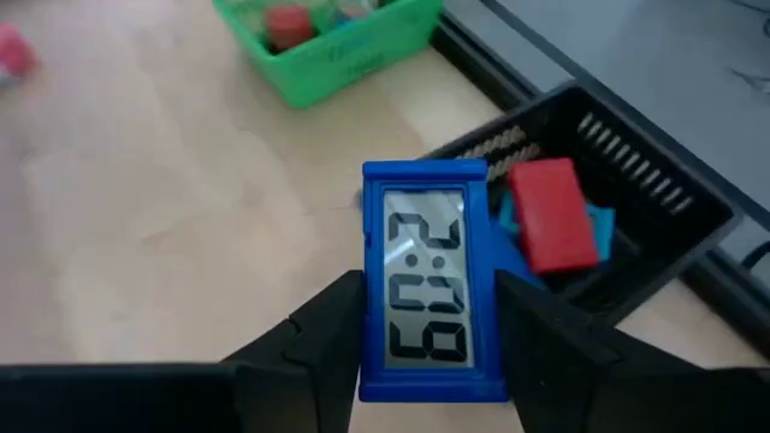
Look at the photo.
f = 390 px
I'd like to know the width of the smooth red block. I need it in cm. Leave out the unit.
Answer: 3.7
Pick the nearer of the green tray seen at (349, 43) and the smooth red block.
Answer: smooth red block
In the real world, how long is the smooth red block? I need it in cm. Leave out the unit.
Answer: 6.3
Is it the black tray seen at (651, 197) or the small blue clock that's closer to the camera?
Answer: small blue clock
